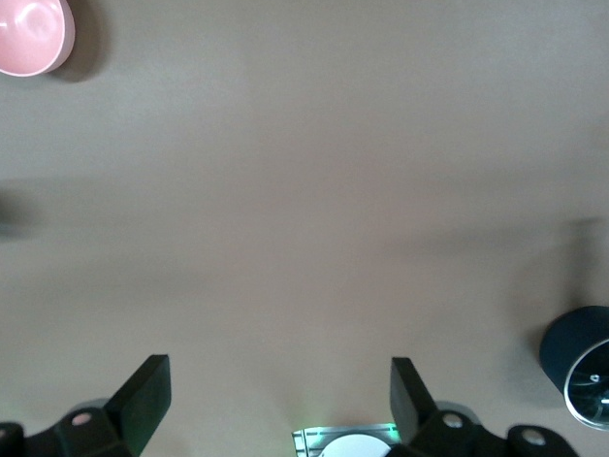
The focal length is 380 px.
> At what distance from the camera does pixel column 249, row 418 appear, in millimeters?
It's 695 millimeters away.
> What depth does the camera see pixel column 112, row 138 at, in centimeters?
It's roughly 54.9 centimeters from the lens.
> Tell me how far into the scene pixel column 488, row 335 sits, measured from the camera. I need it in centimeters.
Looks like 61.4 centimeters.
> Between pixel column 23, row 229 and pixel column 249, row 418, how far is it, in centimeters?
Around 50.5 centimeters, point to point.
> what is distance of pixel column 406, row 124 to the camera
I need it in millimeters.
About 519 millimeters.
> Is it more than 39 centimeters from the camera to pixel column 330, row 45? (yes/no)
yes
